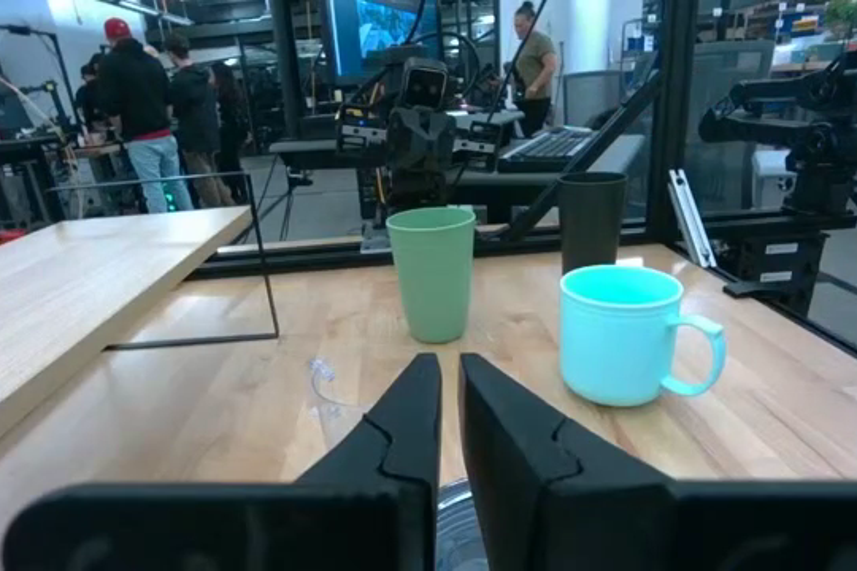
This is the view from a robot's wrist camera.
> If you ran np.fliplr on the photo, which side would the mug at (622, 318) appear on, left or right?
left
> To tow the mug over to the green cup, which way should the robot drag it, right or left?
left
